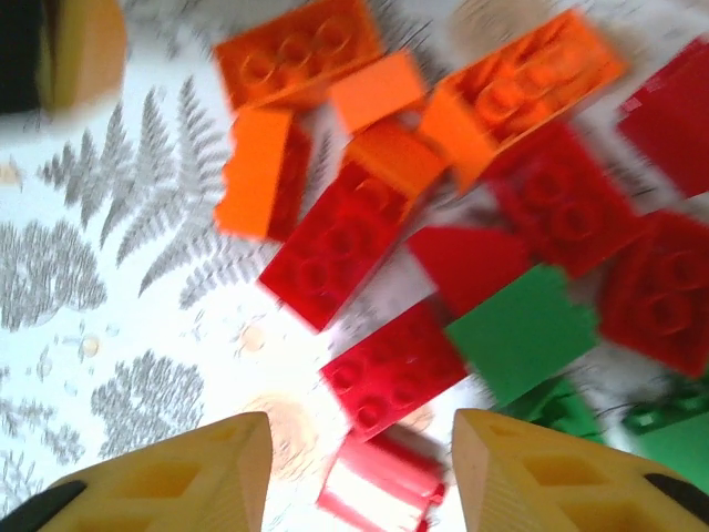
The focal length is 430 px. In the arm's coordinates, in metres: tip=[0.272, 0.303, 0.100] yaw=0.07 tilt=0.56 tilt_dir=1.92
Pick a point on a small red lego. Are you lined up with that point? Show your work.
Small red lego: pixel (382, 487)
Where the gripper would land: (392, 380)
Error right in the image ≈ -0.006 m
Error up in the image ≈ -0.043 m
Image right, in the arm's axes = (cos(yaw), sin(yaw)) = (cos(0.07), sin(0.07)) = (0.998, 0.070)
Image up, in the arm's axes = (-sin(yaw), cos(yaw)) = (-0.070, 0.998)
Move = error right * image right + error up * image up = -0.006 * (0.998, 0.070) + (-0.043) * (-0.070, 0.998) = (-0.003, -0.043) m
Target = tip + move = (0.272, 0.303) + (-0.003, -0.043) = (0.269, 0.260) m
Distance to move = sqrt((-0.003)^2 + (-0.043)^2) = 0.043 m
Lined up (within 0.02 m)? 0.043 >= 0.02, so no
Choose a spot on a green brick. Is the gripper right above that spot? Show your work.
Green brick: pixel (527, 331)
Where the gripper would land: (392, 380)
Error right in the image ≈ 0.045 m
Error up in the image ≈ 0.018 m
Image right, in the arm's axes = (cos(yaw), sin(yaw)) = (cos(0.07), sin(0.07)) = (0.998, 0.070)
Image up, in the arm's axes = (-sin(yaw), cos(yaw)) = (-0.070, 0.998)
Move = error right * image right + error up * image up = 0.045 * (0.998, 0.070) + 0.018 * (-0.070, 0.998) = (0.044, 0.021) m
Target = tip + move = (0.272, 0.303) + (0.044, 0.021) = (0.316, 0.324) m
Distance to move = sqrt(0.044^2 + 0.021^2) = 0.049 m
Lined up (within 0.02 m)? 0.049 >= 0.02, so no
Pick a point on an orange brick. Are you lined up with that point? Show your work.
Orange brick: pixel (388, 88)
Where the gripper would land: (392, 380)
Error right in the image ≈ 0.003 m
Error up in the image ≈ 0.103 m
Image right, in the arm's axes = (cos(yaw), sin(yaw)) = (cos(0.07), sin(0.07)) = (0.998, 0.070)
Image up, in the arm's axes = (-sin(yaw), cos(yaw)) = (-0.070, 0.998)
Move = error right * image right + error up * image up = 0.003 * (0.998, 0.070) + 0.103 * (-0.070, 0.998) = (-0.004, 0.103) m
Target = tip + move = (0.272, 0.303) + (-0.004, 0.103) = (0.268, 0.406) m
Distance to move = sqrt((-0.004)^2 + 0.103^2) = 0.103 m
Lined up (within 0.02 m)? 0.103 >= 0.02, so no
